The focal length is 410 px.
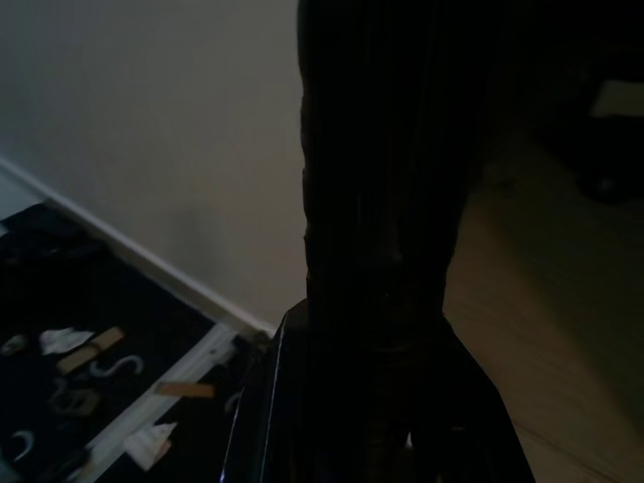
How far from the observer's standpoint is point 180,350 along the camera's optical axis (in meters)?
0.901

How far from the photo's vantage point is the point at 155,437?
767mm

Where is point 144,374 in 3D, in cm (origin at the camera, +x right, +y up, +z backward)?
(-37.2, -28.7, -86.0)

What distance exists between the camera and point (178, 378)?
85.4cm

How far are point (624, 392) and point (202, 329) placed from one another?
2.987 feet

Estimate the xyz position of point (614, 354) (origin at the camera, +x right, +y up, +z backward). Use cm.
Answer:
(64.7, -25.4, -88.8)

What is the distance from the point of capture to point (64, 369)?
0.865 m

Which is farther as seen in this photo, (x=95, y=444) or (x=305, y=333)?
(x=95, y=444)

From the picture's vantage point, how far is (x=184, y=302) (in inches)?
39.21

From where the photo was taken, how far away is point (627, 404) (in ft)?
2.691

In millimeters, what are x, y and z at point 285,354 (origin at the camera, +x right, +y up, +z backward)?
(-6, -20, -70)

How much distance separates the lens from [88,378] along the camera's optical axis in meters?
0.852

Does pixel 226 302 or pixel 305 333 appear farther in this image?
pixel 226 302

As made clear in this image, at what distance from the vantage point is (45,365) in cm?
87.2

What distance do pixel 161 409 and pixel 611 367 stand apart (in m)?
0.944

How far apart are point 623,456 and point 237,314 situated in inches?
31.37

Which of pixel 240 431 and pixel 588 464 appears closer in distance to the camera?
pixel 240 431

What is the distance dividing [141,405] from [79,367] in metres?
0.173

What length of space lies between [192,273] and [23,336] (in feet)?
1.356

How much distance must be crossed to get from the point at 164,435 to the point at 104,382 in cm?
18.8

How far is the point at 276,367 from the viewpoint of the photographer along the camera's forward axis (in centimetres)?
6.8
